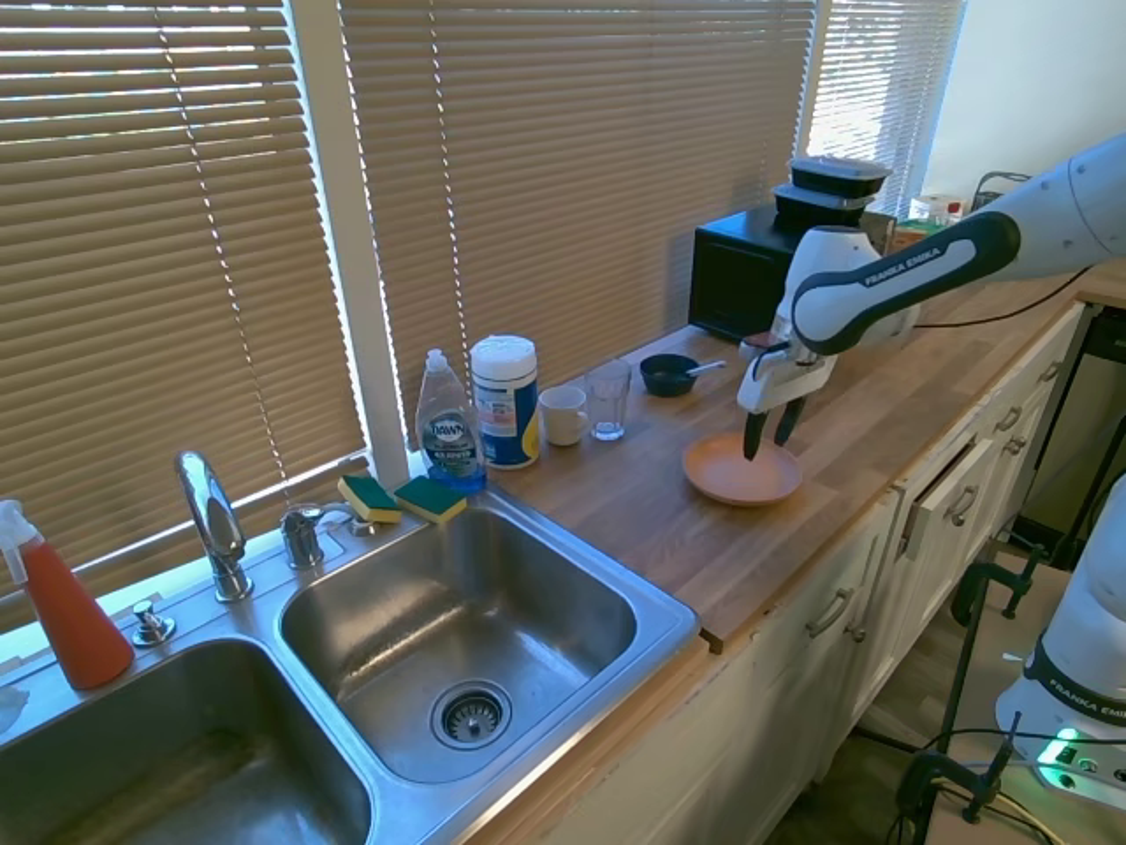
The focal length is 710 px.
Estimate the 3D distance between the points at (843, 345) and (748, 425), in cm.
23.8
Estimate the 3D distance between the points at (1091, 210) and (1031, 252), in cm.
5.8
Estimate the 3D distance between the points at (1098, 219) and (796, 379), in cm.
41.8
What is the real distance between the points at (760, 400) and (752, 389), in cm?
2.0
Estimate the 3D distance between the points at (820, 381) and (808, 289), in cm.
27.4
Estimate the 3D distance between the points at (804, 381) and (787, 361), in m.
0.082
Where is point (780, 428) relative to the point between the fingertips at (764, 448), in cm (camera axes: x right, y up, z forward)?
3.0, 3.0, 1.7
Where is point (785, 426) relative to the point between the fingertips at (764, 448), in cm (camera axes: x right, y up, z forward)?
3.6, 3.3, 0.9
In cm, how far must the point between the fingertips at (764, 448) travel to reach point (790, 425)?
5.5
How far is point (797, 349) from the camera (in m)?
0.970
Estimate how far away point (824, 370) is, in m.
1.068
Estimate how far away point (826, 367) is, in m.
1.066
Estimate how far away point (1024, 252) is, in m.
0.695
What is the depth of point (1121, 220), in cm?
64.2
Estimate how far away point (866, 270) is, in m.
0.790
